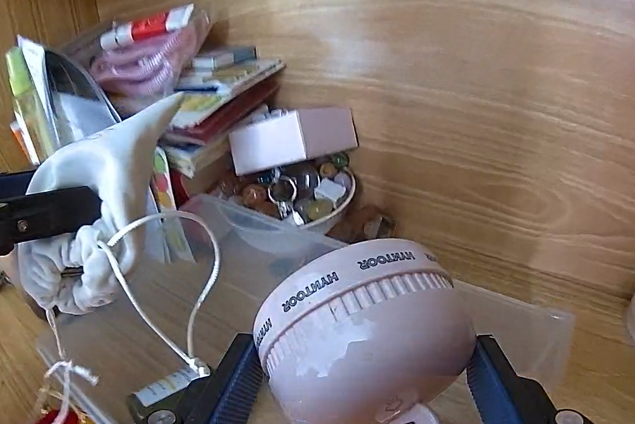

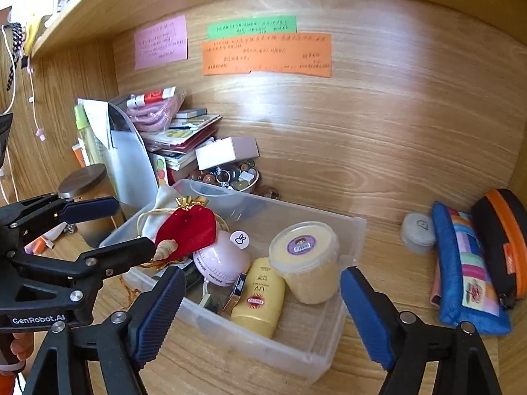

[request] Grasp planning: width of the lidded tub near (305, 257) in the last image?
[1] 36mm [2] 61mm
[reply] 2
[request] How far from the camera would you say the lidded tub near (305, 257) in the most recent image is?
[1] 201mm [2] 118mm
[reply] 1
